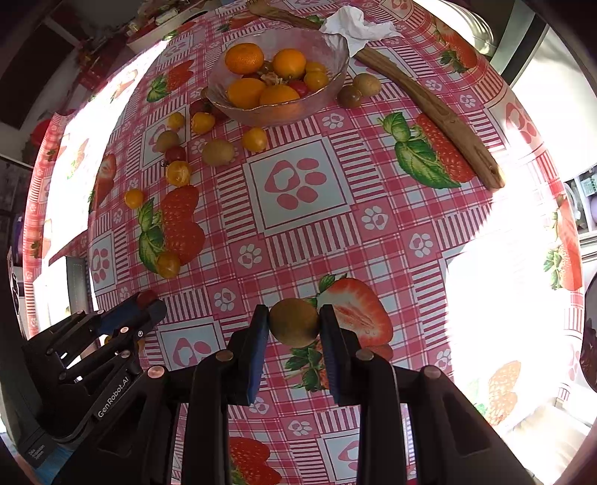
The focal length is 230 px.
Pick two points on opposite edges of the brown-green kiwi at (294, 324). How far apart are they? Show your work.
True span ~ 2.6 cm
Edges: (294, 297), (294, 348)
Apparent span = 348 - 297 = 51 px
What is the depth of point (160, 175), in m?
0.202
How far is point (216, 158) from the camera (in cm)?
17.0
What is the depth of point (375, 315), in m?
0.152
